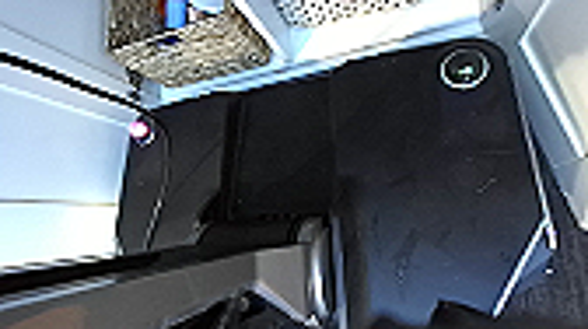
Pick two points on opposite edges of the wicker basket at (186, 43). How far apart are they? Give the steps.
True span ≈ 35.2 cm
Edge pixels: (110, 43), (264, 43)
Span in pixels = 264 - 110 = 154 px
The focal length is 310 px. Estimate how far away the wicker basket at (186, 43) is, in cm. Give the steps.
Distance from the camera = focal length × true span / span in pixels = 310 × 35.2 / 154 = 70.9 cm
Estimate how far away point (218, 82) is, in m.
0.789
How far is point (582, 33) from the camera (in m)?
0.347
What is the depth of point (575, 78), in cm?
38.7
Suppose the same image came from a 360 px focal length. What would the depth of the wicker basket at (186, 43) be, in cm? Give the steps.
Distance from the camera = focal length × true span / span in pixels = 360 × 35.2 / 154 = 82.3 cm
